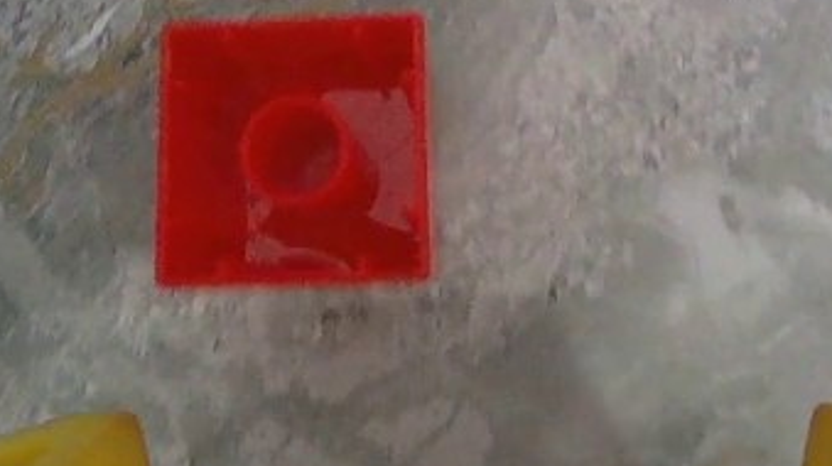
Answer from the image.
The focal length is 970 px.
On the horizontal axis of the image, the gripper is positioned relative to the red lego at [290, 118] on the right.
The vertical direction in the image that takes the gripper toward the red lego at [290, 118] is up.
